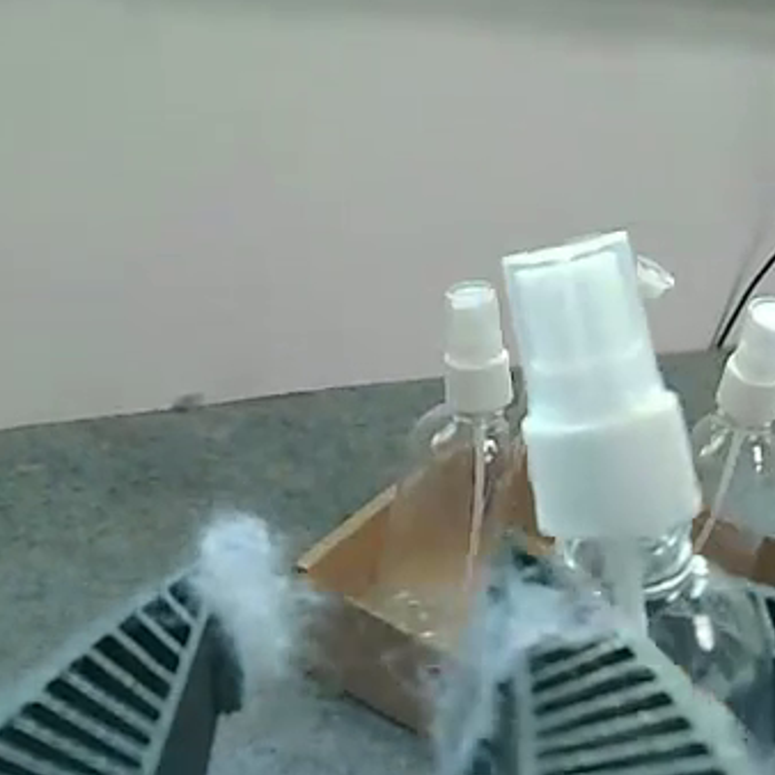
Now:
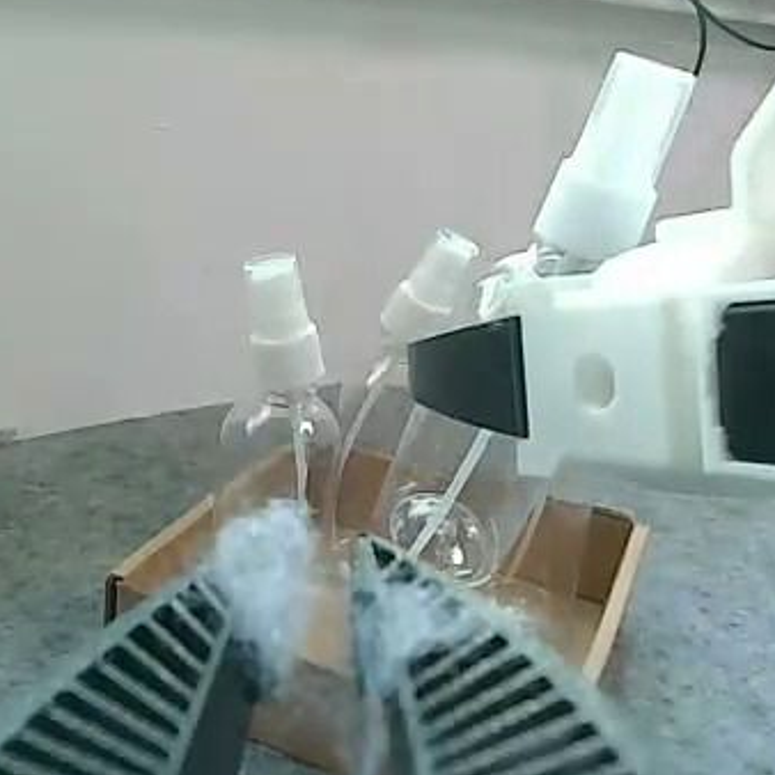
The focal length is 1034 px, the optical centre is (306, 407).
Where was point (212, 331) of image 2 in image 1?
[387, 314]
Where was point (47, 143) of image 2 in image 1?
[251, 131]
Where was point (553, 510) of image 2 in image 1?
[721, 534]
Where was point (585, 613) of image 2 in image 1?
hidden
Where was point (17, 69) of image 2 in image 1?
[230, 61]
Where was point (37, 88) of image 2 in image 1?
[247, 79]
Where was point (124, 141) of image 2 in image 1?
[323, 130]
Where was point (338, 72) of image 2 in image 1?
[537, 64]
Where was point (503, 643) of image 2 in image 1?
on the gripper
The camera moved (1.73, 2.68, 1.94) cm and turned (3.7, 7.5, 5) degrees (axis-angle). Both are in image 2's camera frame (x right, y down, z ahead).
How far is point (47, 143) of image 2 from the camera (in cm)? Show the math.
In image 1: (251, 131)
Lens distortion: small
Without the rotation = (251, 131) rotated by (-3.7, -7.5, -5) degrees = (94, 209)
Disparity in y = 209 - 143 = 66 px
Pixels from centre = 209 - 407 = -198 px
Depth = (focal length * move down - pixels from centre * move ahead) / disparity = (1034 * 2.68 - (-198) * 1.94) / 66 = (2771.12 - (-384.12)) / 66 = 3155.24 / 66 = 47.8 cm
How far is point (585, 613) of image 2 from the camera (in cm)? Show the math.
In image 1: hidden, so can't triangulate
Depth by eye ~ 41.6 cm
